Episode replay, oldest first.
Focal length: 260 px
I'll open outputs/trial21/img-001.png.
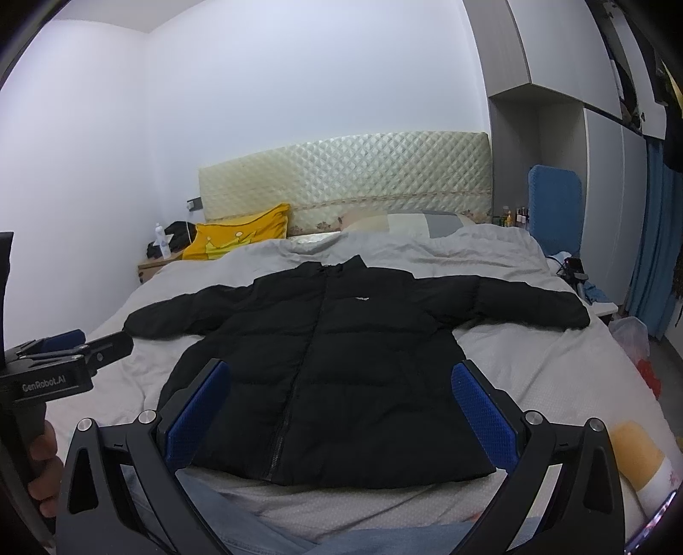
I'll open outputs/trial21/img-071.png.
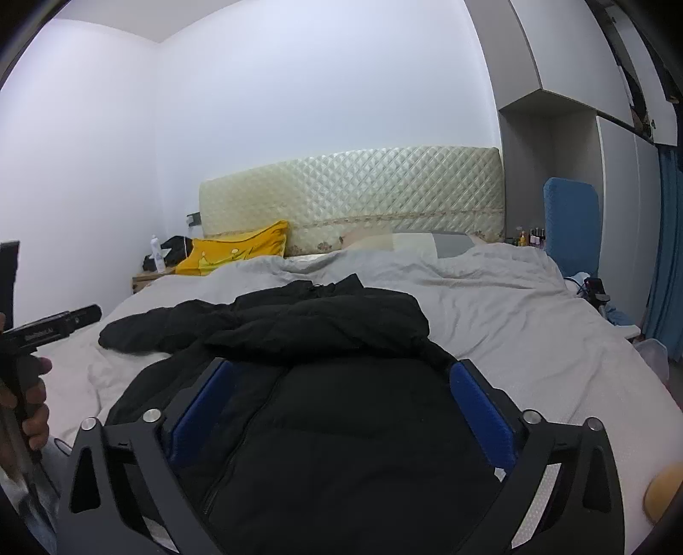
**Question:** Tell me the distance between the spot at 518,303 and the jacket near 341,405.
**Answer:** Around 53.4 cm, point to point.

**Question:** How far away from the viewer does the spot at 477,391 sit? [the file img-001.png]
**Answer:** It's roughly 8.5 cm from the lens.

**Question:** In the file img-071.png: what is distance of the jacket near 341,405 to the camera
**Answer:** That's 29.5 cm.

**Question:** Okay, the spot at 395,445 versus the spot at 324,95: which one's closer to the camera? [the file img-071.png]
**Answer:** The nearer one is the spot at 395,445.

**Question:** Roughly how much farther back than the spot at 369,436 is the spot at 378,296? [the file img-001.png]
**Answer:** That's about 33.2 cm.

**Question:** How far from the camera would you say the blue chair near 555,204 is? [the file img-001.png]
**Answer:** It's 80.8 cm away.

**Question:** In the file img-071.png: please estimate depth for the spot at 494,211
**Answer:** Approximately 111.9 cm.

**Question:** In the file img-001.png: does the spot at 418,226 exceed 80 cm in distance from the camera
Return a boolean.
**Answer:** True

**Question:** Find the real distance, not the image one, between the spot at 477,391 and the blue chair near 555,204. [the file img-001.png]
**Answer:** Roughly 121.0 cm.

